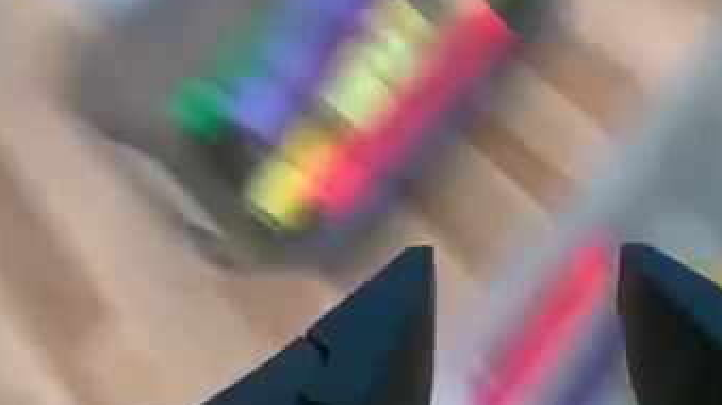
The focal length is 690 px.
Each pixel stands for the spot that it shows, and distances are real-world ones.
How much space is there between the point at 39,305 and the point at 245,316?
0.364 ft

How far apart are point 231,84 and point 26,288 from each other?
15.1cm

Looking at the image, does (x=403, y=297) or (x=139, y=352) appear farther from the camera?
(x=139, y=352)

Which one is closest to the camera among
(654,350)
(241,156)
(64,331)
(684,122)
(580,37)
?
(654,350)

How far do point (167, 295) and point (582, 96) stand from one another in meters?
0.214

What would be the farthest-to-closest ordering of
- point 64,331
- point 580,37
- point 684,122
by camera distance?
1. point 64,331
2. point 580,37
3. point 684,122

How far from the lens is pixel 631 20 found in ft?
0.960

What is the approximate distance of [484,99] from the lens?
1.015 feet

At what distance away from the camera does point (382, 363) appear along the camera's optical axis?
69mm

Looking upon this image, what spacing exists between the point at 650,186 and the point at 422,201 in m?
0.100

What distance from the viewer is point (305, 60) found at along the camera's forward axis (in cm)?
31.6

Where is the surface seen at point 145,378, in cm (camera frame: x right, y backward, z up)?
(-9.6, -33.9, -8.0)

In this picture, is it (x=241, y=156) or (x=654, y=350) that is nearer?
(x=654, y=350)

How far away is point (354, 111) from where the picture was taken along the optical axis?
0.983 feet

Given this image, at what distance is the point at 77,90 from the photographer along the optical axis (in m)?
0.389

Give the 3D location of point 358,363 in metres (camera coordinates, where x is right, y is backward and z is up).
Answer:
(0.000, -0.069, -0.016)

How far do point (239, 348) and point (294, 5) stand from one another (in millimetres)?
156

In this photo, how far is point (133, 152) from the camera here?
36.9 cm

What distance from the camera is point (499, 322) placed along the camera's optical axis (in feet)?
0.945

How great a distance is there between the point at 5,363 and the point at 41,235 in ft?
0.205

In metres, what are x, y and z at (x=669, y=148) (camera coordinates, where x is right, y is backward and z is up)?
(0.129, -0.273, 0.022)

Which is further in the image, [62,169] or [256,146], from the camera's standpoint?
[62,169]

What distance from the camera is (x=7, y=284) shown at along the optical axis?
1.236 feet
